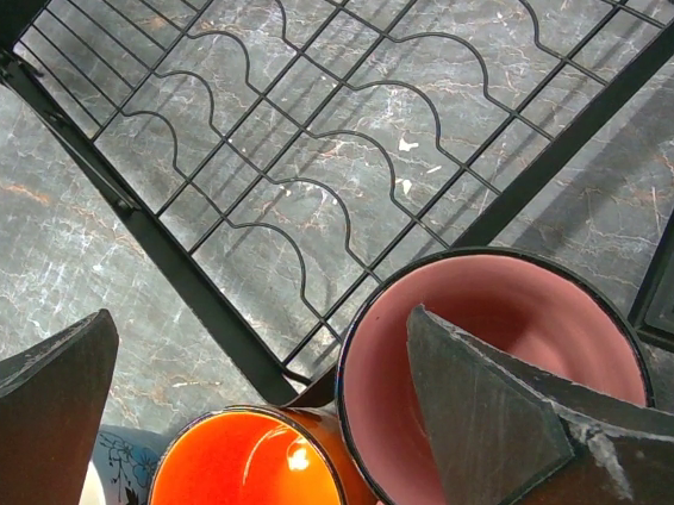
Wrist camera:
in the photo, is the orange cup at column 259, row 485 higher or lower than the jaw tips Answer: lower
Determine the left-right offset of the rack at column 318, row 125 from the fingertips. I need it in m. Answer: right: 0.035 m
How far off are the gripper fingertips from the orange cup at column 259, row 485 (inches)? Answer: 5.8 in
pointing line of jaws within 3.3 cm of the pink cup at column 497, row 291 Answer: no
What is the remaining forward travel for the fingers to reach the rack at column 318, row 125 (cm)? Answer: 19.1 cm
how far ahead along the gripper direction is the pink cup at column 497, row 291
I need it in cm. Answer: 1.4 cm
